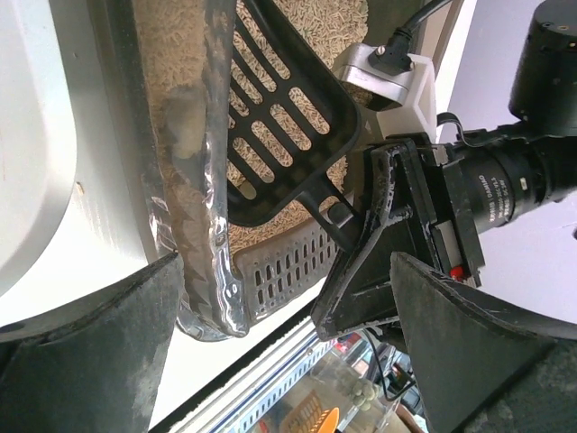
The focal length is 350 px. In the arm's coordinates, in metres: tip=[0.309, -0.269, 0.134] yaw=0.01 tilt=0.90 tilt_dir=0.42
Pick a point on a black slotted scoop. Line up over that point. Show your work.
Black slotted scoop: at (303, 180)
Spot straight below the gripper: (223, 226)
Gap right in the picture ≈ 0.055 m
Gap up in the picture ≈ 0.005 m
Picture right, in the arm's axes = (cos(yaw), sin(yaw)) = (cos(0.01), sin(0.01)) = (1.000, 0.010)
Picture up, in the arm's axes = (-sin(yaw), cos(yaw)) = (-0.010, 1.000)
Move = gap right × picture right + gap up × picture up = 0.055 × (1.000, 0.010) + 0.005 × (-0.010, 1.000) = (0.055, 0.006) m
Target = tip + move = (0.309, -0.269) + (0.055, 0.006) = (0.364, -0.263) m
Length of the move = √(0.055² + 0.006²) = 0.055 m
Lined up before moving (within 0.02 m)? 0.055 ≥ 0.02, so no
